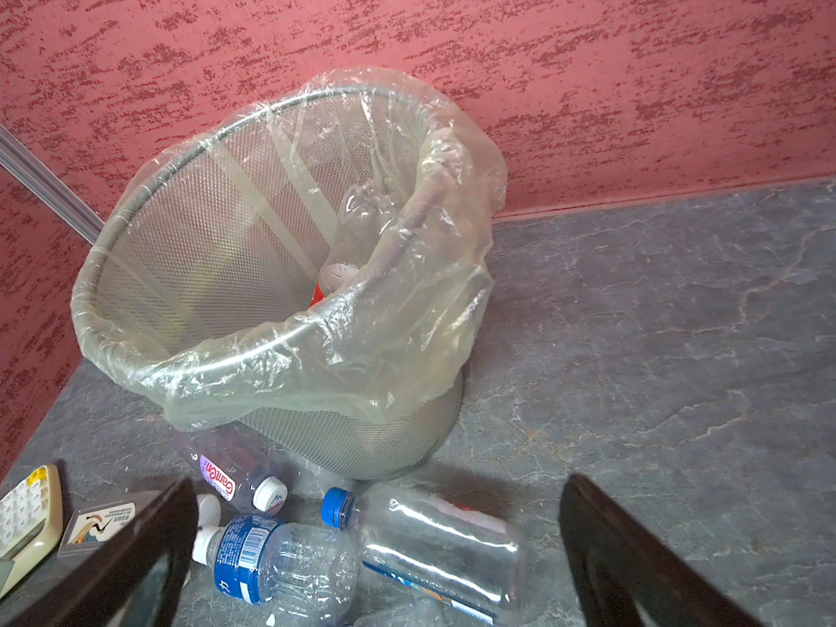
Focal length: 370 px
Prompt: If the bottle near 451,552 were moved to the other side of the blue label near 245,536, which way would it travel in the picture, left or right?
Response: Left.

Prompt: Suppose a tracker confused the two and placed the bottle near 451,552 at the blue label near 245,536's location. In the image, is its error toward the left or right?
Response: Left.

